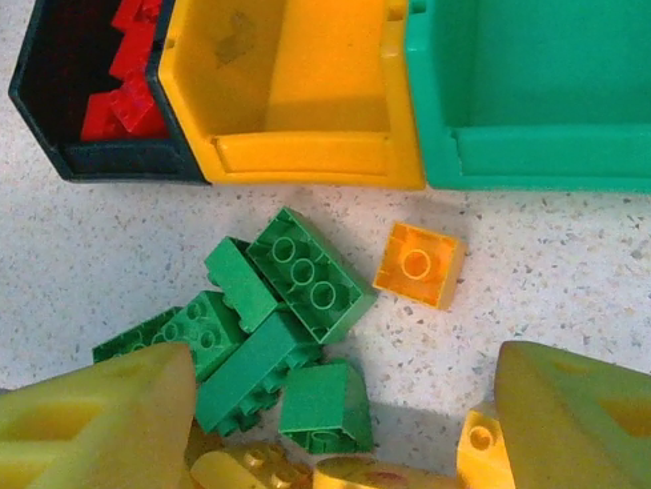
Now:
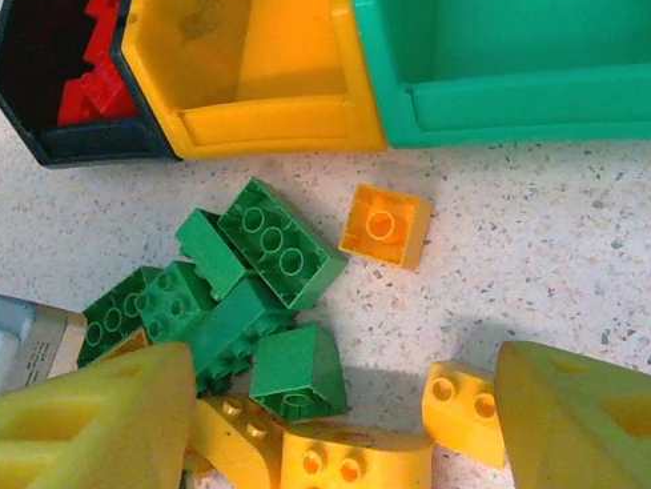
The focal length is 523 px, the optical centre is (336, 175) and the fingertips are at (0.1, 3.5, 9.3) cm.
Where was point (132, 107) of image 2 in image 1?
[162, 129]
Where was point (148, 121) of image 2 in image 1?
[179, 145]
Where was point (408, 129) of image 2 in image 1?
[450, 172]
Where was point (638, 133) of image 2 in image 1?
out of view
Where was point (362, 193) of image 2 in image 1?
[398, 231]
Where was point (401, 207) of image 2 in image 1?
[437, 247]
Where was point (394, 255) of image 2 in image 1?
[428, 294]
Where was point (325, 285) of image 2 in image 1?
[355, 319]
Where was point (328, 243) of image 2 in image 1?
[359, 277]
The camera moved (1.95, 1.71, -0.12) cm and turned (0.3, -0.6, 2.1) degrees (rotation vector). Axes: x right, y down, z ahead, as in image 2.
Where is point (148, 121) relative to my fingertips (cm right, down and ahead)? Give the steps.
Match in image 1: (179, 145)
Lens distortion: small
Corrected for the turn = (179, 145) rotated by (-0.3, 0.6, -2.1) degrees = (184, 153)
Shift in x = 184 - 148 = 36 px
Pixels from centre = 184 - 336 = -152 px
Depth = (focal length * move right - pixels from centre * move ahead) / shift = (523 * 1.95 - (-152) * (-0.12)) / 36 = (1019.85 - 18.24) / 36 = 1001.61 / 36 = 27.8 cm
Right of the camera = (x - centre x) * depth / focal length = (148 - 336) * 27.8 / 523 = -10.0 cm
Down from the camera = (y - centre y) * depth / focal length = (121 - 175) * 27.8 / 523 = -2.9 cm
From the fingertips = (right, down, depth) - fingertips = (-10.0, -2.9, 27.8) - (0.1, 3.5, 9.3) = (-10.1, -6.4, 18.5) cm
Between the fingers? no
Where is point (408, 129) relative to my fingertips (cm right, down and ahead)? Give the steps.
Match in image 1: (450, 172)
Lens distortion: small
Corrected for the turn = (450, 172) rotated by (-0.3, 0.6, -2.1) degrees = (456, 170)
Shift in x = 456 - 408 = 48 px
Pixels from centre = 456 - 336 = 120 px
Depth = (focal length * move right - pixels from centre * move ahead) / shift = (523 * 1.95 - 120 * (-0.12)) / 48 = (1019.85 - (-14.4)) / 48 = 1034.25 / 48 = 21.5 cm
Right of the camera = (x - centre x) * depth / focal length = (408 - 336) * 21.5 / 523 = 3.0 cm
Down from the camera = (y - centre y) * depth / focal length = (129 - 175) * 21.5 / 523 = -1.9 cm
From the fingertips = (right, down, depth) - fingertips = (3.0, -1.9, 21.5) - (0.1, 3.5, 9.3) = (2.9, -5.4, 12.2) cm
Between the fingers? no
